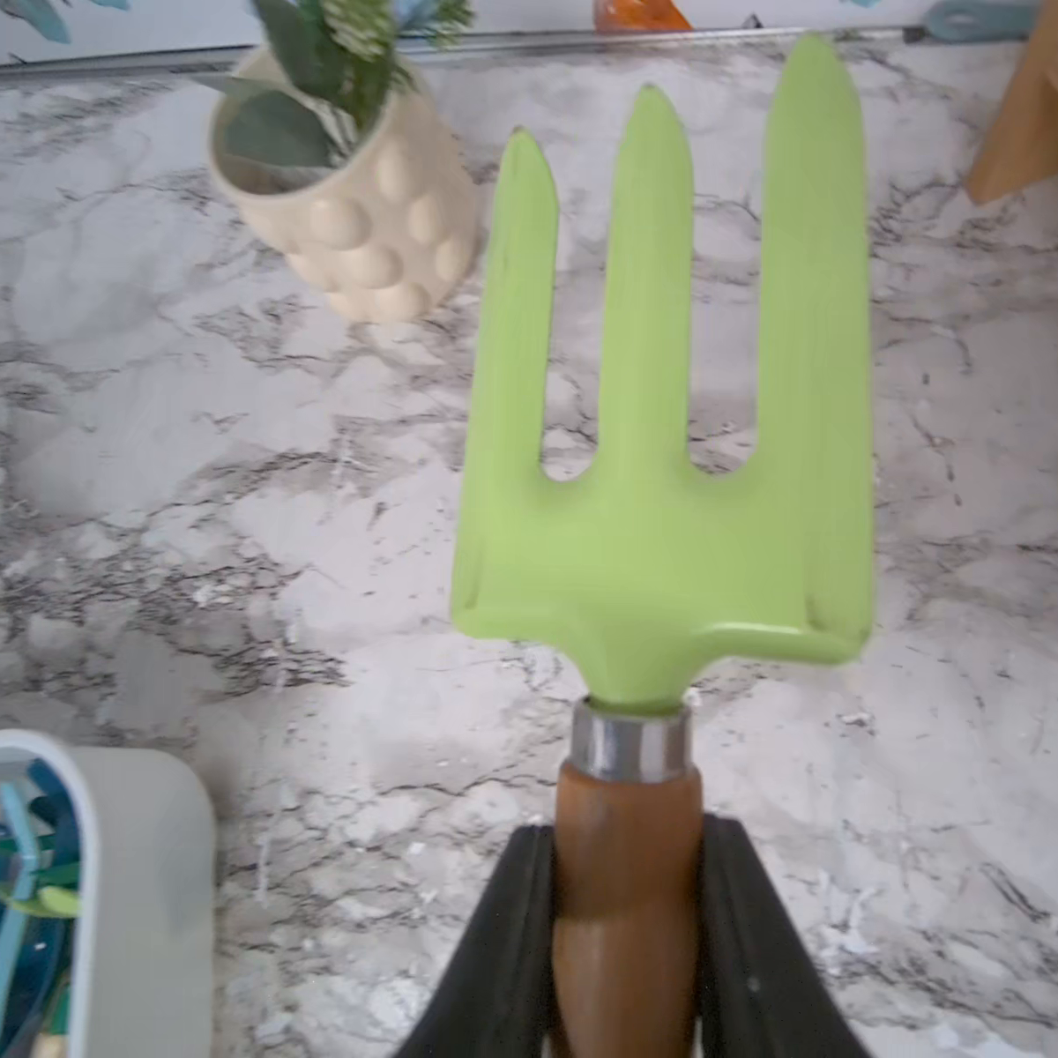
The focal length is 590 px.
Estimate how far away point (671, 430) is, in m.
0.09
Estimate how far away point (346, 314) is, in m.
0.30
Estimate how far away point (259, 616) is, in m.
0.28
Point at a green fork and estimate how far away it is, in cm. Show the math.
Location: (661, 567)
Edges: (457, 550), (871, 546)
Size in the image = √((871 - 457)² + (550 - 546)²) = 414 px
True size ≈ 6.0 cm
Distance = focal length · true size / size in the image = 590 · 6.0 / 414 = 8.6 cm
